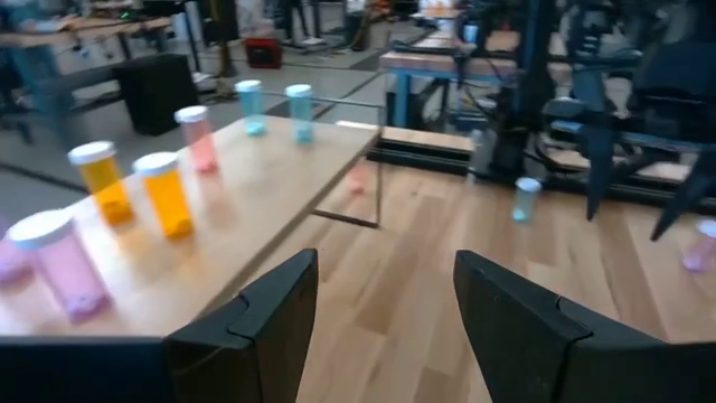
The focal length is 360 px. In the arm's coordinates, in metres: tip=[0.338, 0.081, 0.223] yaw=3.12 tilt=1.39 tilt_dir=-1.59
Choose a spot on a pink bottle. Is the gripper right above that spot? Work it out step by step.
Pink bottle: at (43, 235)
Going straight down, the gripper lands: below the picture
Error right in the picture ≈ -0.172 m
Error up in the picture ≈ 0.063 m
Picture right, in the arm's axes = (cos(yaw), sin(yaw)) = (cos(3.12), sin(3.12)) = (-1.000, 0.022)
Picture up, in the arm's axes = (-sin(yaw), cos(yaw)) = (-0.022, -1.000)
Move = error right × picture right + error up × picture up = -0.172 × (-1.000, 0.022) + 0.063 × (-0.022, -1.000) = (0.171, -0.067) m
New position = tip + move = (0.338, 0.081) + (0.171, -0.067) = (0.509, 0.014) m
Distance to move = √(0.171² + (-0.067)²) = 0.184 m
Lined up (within 0.02 m)? 0.184 ≥ 0.02, so no
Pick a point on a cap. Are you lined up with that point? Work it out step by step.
Cap: at (154, 163)
Going straight down, the gripper lands: below the picture
Error right in the picture ≈ -0.152 m
Error up in the picture ≈ 0.142 m
Picture right, in the arm's axes = (cos(yaw), sin(yaw)) = (cos(3.12), sin(3.12)) = (-1.000, 0.022)
Picture up, in the arm's axes = (-sin(yaw), cos(yaw)) = (-0.022, -1.000)
Move = error right × picture right + error up × picture up = -0.152 × (-1.000, 0.022) + 0.142 × (-0.022, -1.000) = (0.149, -0.145) m
New position = tip + move = (0.338, 0.081) + (0.149, -0.145) = (0.487, -0.064) m
Distance to move = √(0.149² + (-0.145)²) = 0.208 m
Lined up (within 0.02 m)? 0.208 ≥ 0.02, so no
